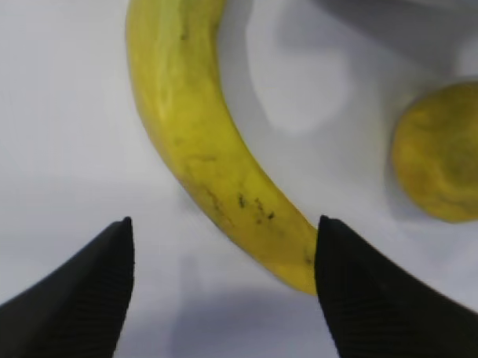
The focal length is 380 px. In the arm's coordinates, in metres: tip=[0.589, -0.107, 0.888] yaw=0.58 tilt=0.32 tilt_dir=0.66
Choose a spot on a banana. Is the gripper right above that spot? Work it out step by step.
Banana: pixel (204, 147)
Where the gripper would land: (191, 189)
Error right in the picture ≈ 0.007 m
Error up in the picture ≈ 0.017 m
Picture right, in the arm's axes = (cos(yaw), sin(yaw)) = (cos(0.58), sin(0.58)) = (0.836, 0.548)
Picture up, in the arm's axes = (-sin(yaw), cos(yaw)) = (-0.548, 0.836)
Move = error right × picture right + error up × picture up = 0.007 × (0.836, 0.548) + 0.017 × (-0.548, 0.836) = (-0.003, 0.018) m
Goal = tip + move = (0.589, -0.107) + (-0.003, 0.018) = (0.586, -0.089) m
Distance to move = √((-0.003)² + 0.018²) = 0.018 m
Lined up (within 0.02 m)? 0.018 < 0.02, so yes
